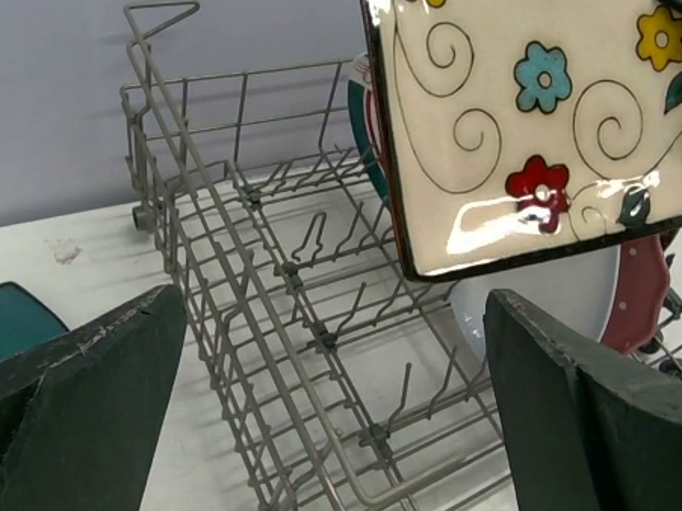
The distance between the lens and the surface at [442, 437] is 0.554 meters.
The surface at [316, 136] is at a depth of 0.707 meters.
The surface at [569, 286] and the surface at [316, 136] are 0.345 meters apart.
The surface at [487, 458] sits 0.556 meters from the camera.
Along the camera's viewing axis, the surface at [12, 26] is 0.465 meters out.
